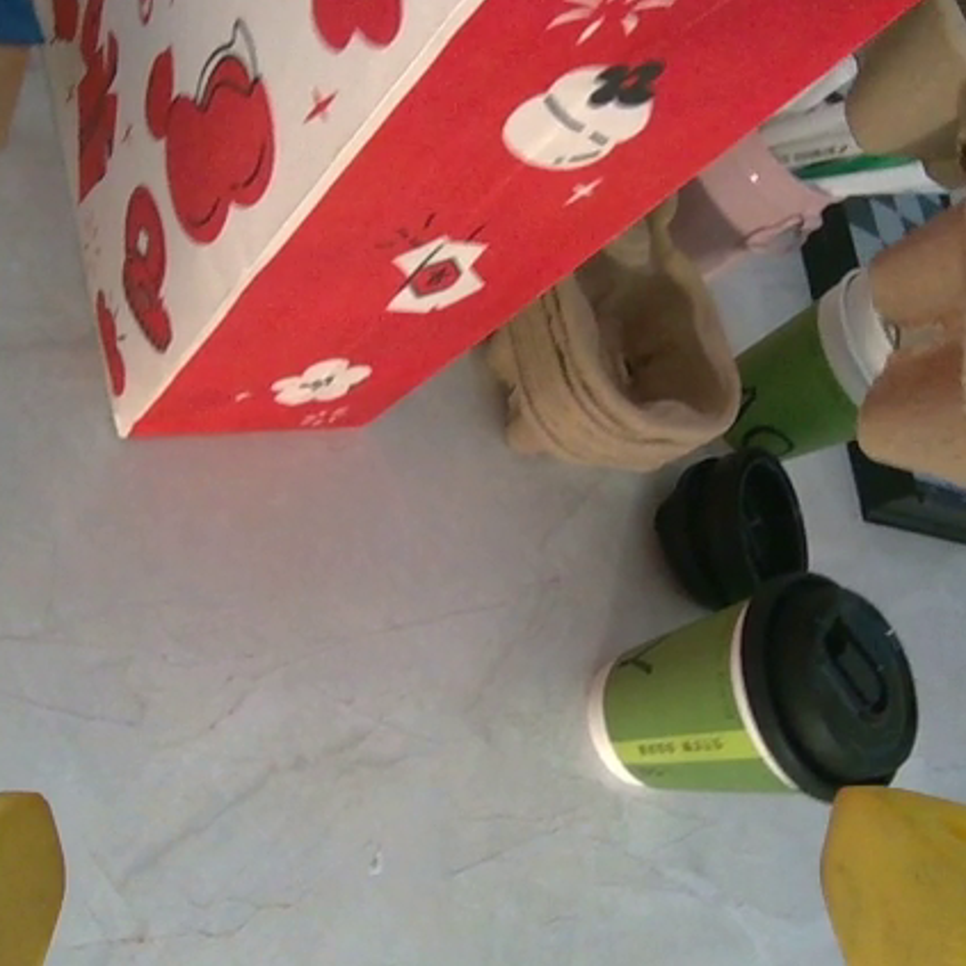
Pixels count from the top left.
Pushing a blind up over this picture from the bottom, which disappears first: the lidless green-and-cream paper cup at (784, 393) or the black-lidded green paper cup at (754, 697)? -> the black-lidded green paper cup
If the black-lidded green paper cup at (754, 697) were moved farther out on its current side of the gripper, which way would it go in the image, left or right? -> right
First claim: the lidless green-and-cream paper cup at (784, 393) is not nearer the camera than the black-lidded green paper cup at (754, 697). Second claim: the black-lidded green paper cup at (754, 697) is not nearer the camera than the lidless green-and-cream paper cup at (784, 393). Which is mistaken, the first claim or the second claim? -> the second claim
Were the black-lidded green paper cup at (754, 697) dragged directly toward the gripper, would it drift left or right in this view? -> left
